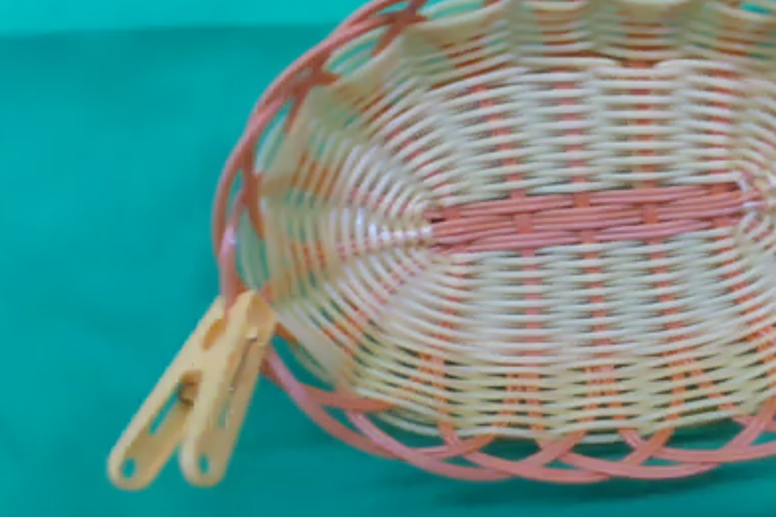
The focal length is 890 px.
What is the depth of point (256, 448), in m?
0.30
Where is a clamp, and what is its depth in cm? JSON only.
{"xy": [194, 409], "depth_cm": 22.3}
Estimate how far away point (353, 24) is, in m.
0.24
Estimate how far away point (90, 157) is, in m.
0.29
